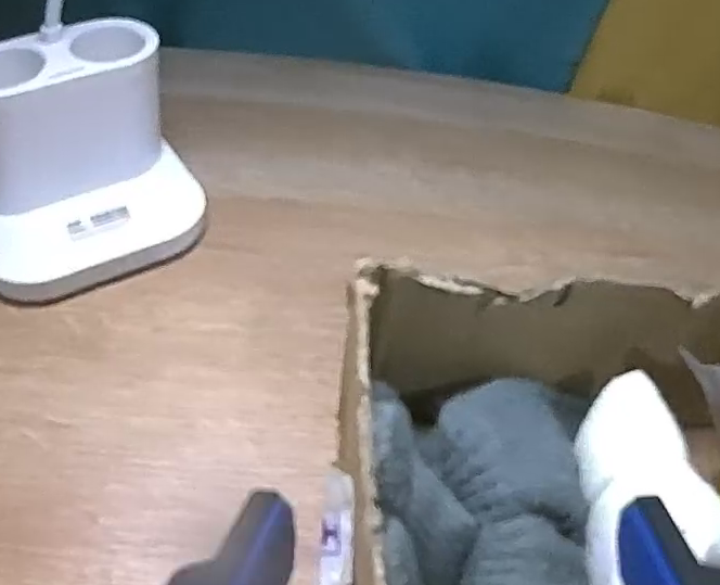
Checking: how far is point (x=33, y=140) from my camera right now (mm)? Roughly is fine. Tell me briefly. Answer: The camera is 246 mm from point (x=33, y=140).
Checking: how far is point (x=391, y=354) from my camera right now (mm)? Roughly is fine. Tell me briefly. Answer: The camera is 198 mm from point (x=391, y=354).
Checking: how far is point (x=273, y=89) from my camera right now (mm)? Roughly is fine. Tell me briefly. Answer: The camera is 401 mm from point (x=273, y=89).
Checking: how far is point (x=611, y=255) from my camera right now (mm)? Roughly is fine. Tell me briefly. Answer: The camera is 326 mm from point (x=611, y=255).
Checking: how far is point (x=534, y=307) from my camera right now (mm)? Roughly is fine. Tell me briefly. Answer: The camera is 192 mm from point (x=534, y=307).
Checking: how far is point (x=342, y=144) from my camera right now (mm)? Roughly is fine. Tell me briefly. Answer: The camera is 364 mm from point (x=342, y=144).
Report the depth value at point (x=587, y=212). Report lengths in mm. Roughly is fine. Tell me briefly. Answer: Close to 352 mm.
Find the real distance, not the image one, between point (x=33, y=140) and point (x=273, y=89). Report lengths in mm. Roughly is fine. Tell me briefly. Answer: Somewhere around 186 mm.
